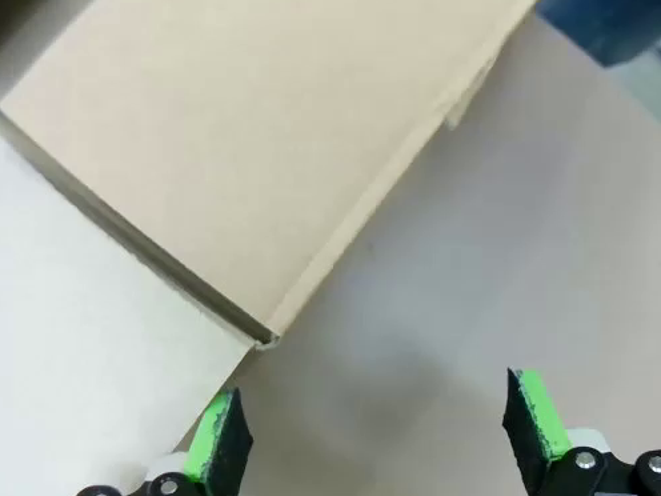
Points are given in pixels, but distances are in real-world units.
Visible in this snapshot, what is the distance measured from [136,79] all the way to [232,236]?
66mm

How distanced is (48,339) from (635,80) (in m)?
1.719

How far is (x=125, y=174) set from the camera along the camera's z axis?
0.474ft

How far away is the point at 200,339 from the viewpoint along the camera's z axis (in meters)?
0.138

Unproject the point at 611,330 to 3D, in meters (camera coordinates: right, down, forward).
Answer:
(0.169, 0.048, 0.257)

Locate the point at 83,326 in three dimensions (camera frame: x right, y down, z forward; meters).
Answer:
(-0.078, 0.023, 0.138)

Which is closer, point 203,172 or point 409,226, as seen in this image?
point 203,172

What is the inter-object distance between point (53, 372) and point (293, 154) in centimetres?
10.4

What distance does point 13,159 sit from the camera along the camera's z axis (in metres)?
0.146

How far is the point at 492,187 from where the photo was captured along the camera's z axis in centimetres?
26.7

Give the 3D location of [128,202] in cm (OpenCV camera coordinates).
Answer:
(-6.3, -1.5, 14.3)

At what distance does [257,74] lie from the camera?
5.98 inches

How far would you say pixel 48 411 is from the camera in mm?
132

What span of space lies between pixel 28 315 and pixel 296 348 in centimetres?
13.8

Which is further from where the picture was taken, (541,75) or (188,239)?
(541,75)

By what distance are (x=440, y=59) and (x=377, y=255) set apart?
4.72 inches

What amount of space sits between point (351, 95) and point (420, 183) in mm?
119

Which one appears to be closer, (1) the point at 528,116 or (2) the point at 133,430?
(2) the point at 133,430

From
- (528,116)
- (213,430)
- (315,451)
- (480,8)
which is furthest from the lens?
(528,116)

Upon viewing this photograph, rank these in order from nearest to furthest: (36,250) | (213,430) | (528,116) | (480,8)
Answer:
(213,430), (36,250), (480,8), (528,116)

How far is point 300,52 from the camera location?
154 mm

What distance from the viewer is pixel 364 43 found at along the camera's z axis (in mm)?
156

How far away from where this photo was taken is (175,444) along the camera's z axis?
131mm
